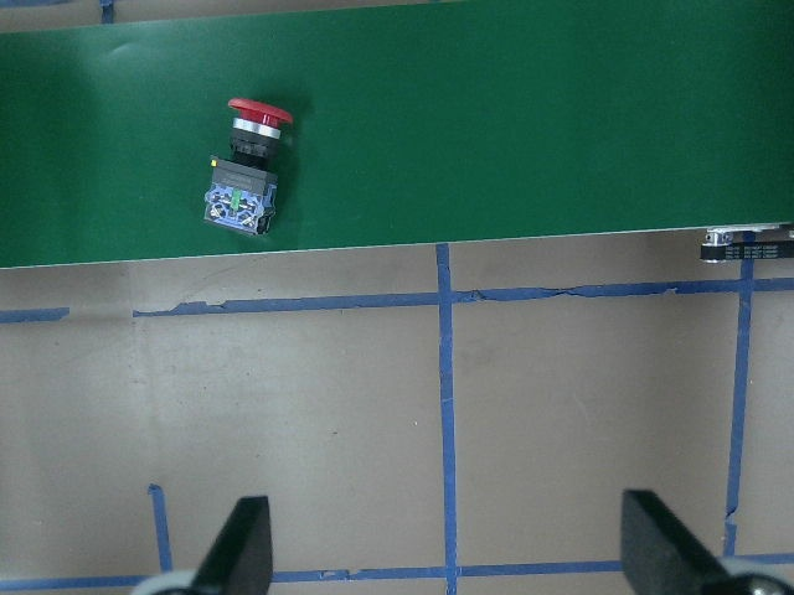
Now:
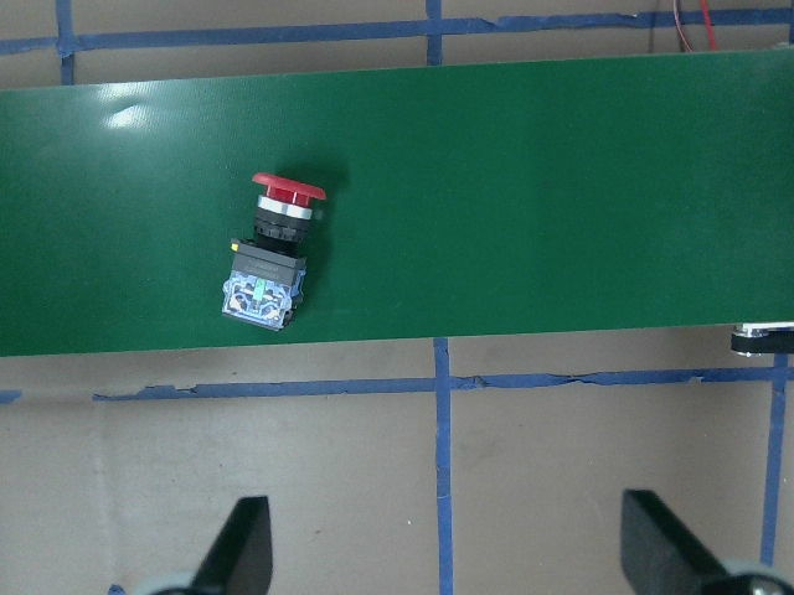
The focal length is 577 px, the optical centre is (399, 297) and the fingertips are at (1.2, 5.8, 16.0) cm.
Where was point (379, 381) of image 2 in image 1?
[388, 295]
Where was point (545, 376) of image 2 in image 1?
[536, 289]
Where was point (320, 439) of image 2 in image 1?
[336, 348]
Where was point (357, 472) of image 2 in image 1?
[369, 378]
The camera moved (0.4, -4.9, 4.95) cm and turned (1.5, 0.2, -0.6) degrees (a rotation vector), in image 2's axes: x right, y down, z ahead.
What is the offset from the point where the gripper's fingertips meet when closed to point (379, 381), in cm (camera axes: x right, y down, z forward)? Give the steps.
In image 1: (388, 295)
Lens distortion: small
Without the rotation = (388, 295) rotated by (-1.5, -0.2, 0.6) degrees = (386, 310)
Disparity in y = 310 − 381 = -71 px
Pixels from centre = 310 − 297 = 13 px
Depth = (focal length × move down − pixels from centre × move ahead) ÷ disparity = (577 × (-4.9) − 13 × 4.95) ÷ (-71) = (-2827.3 − 64.35) ÷ (-71) = -2891.65 ÷ (-71) = 40.7 cm
Right of the camera = (x − centre x) × depth ÷ focal length = (379 − 399) × 40.7 ÷ 577 = -1.4 cm
Down from the camera = (y − centre y) × depth ÷ focal length = (381 − 297) × 40.7 ÷ 577 = 5.9 cm
From the fingertips = (right, down, depth) − fingertips = (-1.4, 5.9, 40.7) − (1.2, 5.8, 16.0) = (-2.6, 0.1, 24.7) cm
If I closed now, would that point be between the fingertips? no
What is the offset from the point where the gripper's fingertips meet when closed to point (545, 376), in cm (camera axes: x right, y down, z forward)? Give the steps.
In image 1: (536, 289)
Lens distortion: small
Without the rotation = (536, 289) rotated by (-1.5, -0.2, 0.6) degrees = (534, 306)
Disparity in y = 306 − 376 = -70 px
Pixels from centre = 306 − 297 = 9 px
Depth = (focal length × move down − pixels from centre × move ahead) ÷ disparity = (577 × (-4.9) − 9 × 4.95) ÷ (-70) = (-2827.3 − 44.55) ÷ (-70) = -2871.85 ÷ (-70) = 41.0 cm
Right of the camera = (x − centre x) × depth ÷ focal length = (545 − 399) × 41.0 ÷ 577 = 10.4 cm
Down from the camera = (y − centre y) × depth ÷ focal length = (376 − 297) × 41.0 ÷ 577 = 5.6 cm
From the fingertips = (right, down, depth) − fingertips = (10.4, 5.6, 41.0) − (1.2, 5.8, 16.0) = (9.2, -0.2, 25.0) cm
If I closed now, would that point be between the fingertips? no
